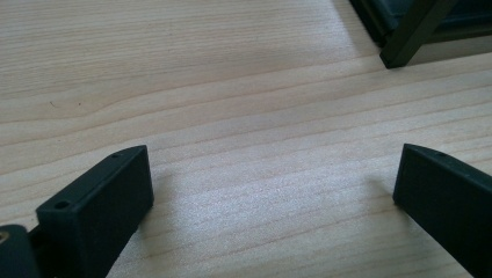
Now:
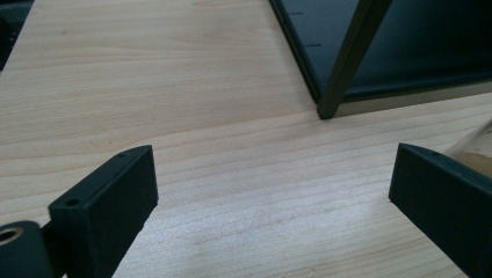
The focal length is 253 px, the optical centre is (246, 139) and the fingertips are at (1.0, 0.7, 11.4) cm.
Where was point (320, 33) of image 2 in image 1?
out of view
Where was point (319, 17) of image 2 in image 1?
out of view
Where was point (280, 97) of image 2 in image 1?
[324, 38]
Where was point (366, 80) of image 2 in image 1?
[461, 7]
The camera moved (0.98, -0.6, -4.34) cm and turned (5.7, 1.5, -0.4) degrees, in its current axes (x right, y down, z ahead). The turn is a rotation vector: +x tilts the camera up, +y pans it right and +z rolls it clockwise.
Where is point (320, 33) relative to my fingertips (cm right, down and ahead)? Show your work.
In image 1: out of view, so can't triangulate
Depth by eye ~ 17.2 cm
Right of the camera = (x - centre x) * depth / focal length = (320 - 246) * 17.2 / 253 = 5.0 cm
Down from the camera = (y - centre y) * depth / focal length = (33 - 139) * 17.2 / 253 = -7.2 cm
Offset = (right, down, depth) - fingertips = (5.0, -7.2, 17.2) - (1.0, 0.7, 11.4) = (4.0, -7.9, 5.8) cm
If I closed now, would that point be between the fingertips? no
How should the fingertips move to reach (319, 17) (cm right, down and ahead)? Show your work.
In image 1: out of view, so can't triangulate
Depth by eye ~ 18.1 cm
Right of the camera = (x - centre x) * depth / focal length = (319 - 246) * 18.1 / 253 = 5.2 cm
Down from the camera = (y - centre y) * depth / focal length = (17 - 139) * 18.1 / 253 = -8.7 cm
Offset = (right, down, depth) - fingertips = (5.2, -8.7, 18.1) - (1.0, 0.7, 11.4) = (4.2, -9.4, 6.7) cm
If I closed now, would that point be between the fingertips? no
